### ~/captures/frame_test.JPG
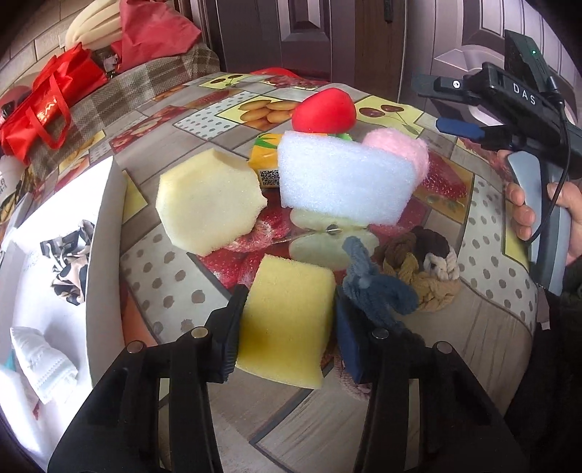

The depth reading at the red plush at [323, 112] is 17.4 centimetres.
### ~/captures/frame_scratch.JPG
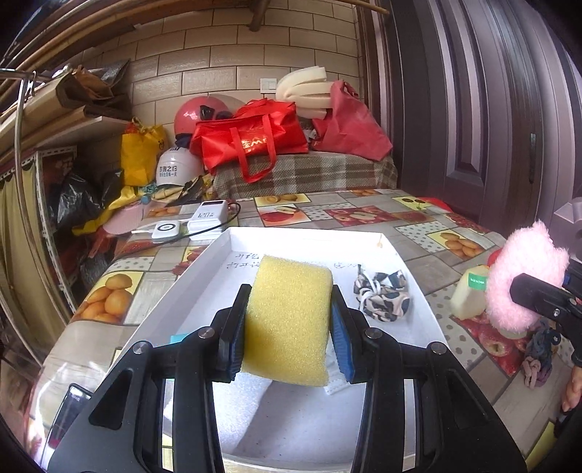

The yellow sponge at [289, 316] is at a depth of 9.4 centimetres.
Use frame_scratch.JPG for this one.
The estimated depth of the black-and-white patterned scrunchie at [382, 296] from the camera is 20.0 centimetres.
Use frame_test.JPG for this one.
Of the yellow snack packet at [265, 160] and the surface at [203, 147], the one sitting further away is the surface at [203, 147].
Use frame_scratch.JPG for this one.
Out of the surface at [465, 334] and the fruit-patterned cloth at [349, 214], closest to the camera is the surface at [465, 334].
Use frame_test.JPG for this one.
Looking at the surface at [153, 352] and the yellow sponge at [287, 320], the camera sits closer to the surface at [153, 352].
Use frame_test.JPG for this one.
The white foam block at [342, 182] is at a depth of 13.4 centimetres.
